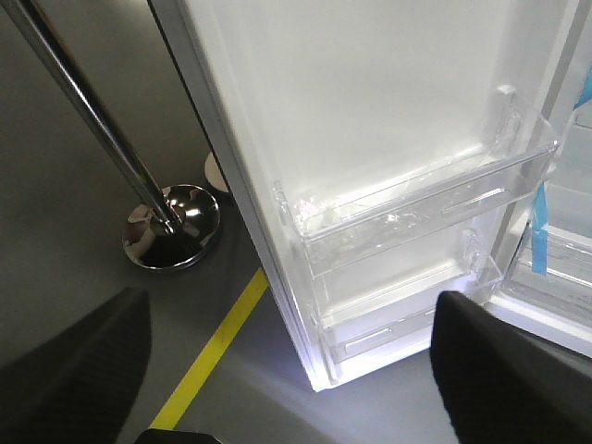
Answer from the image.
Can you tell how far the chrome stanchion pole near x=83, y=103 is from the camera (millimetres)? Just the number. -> 965
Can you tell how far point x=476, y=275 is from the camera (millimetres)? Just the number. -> 804
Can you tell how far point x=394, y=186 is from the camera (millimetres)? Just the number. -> 522
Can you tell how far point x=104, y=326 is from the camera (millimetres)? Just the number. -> 93
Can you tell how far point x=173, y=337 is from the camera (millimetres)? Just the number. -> 1180
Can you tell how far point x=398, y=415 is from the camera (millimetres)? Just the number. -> 982
